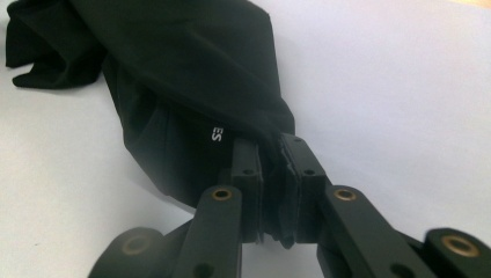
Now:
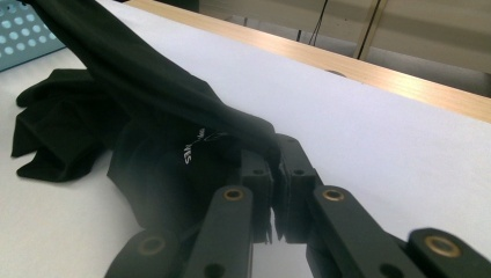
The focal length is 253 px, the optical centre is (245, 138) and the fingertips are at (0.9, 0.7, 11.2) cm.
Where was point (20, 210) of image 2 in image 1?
[19, 117]
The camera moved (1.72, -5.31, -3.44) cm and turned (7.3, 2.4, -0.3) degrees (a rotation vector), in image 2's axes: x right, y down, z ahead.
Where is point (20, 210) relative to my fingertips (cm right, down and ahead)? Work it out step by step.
Match in image 1: (19, 117)
Lens distortion: small
Without the rotation = (19, 117) rotated by (-7.3, -2.4, 0.3) degrees = (0, 148)
Shift in y = 148 − 210 = -62 px
Pixels from centre = 148 − 138 = 10 px
Depth = (focal length × move down − pixels from centre × move ahead) / shift = (253 × (-5.31) − 10 × (-3.44)) / (-62) = (-1343.43 − (-34.4)) / (-62) = -1309.03 / (-62) = 21.1 cm
Right of the camera ≈ -19.0 cm
Down from the camera ≈ 6.0 cm
From the fingertips = (right, down, depth) − fingertips = (-19.0, 6.0, 21.1) − (0.9, 0.7, 11.2) = (-19.9, 5.3, 9.9) cm
Between the fingers? no
